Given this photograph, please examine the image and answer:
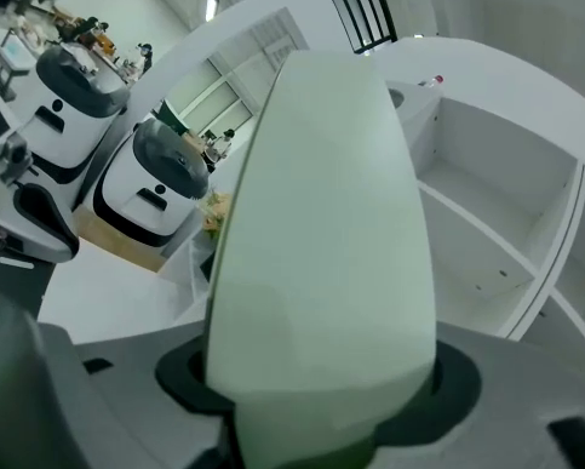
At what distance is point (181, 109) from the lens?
16.310 feet

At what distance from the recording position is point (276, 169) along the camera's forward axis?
6.5cm

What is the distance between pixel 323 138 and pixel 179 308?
31.96 inches

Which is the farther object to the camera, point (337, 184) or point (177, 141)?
point (177, 141)

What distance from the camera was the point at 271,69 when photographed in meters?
2.304

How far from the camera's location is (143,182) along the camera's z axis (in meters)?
0.747

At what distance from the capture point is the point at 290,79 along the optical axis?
0.087m

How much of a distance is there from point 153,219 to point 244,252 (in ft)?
3.696

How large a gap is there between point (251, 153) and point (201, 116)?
7416mm

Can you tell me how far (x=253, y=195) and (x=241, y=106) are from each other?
277.62 inches

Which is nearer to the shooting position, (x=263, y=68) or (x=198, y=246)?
(x=198, y=246)

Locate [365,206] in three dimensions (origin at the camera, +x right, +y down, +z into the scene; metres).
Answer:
(0.025, -0.010, 0.059)

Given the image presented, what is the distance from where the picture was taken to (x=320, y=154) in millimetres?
66

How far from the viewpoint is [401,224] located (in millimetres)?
57

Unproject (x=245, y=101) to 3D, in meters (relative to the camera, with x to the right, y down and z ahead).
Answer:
(-1.625, -4.280, 5.037)

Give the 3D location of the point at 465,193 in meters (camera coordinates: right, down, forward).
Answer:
(0.527, -0.120, 0.408)

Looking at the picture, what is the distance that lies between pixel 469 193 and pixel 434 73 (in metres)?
1.037

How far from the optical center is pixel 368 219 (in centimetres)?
5.8

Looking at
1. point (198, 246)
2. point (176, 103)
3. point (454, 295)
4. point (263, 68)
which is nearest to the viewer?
point (454, 295)

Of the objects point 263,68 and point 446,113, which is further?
point 263,68

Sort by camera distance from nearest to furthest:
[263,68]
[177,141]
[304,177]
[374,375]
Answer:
[374,375] < [304,177] < [177,141] < [263,68]

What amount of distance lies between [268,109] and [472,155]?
63.4cm

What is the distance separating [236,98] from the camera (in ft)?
17.369
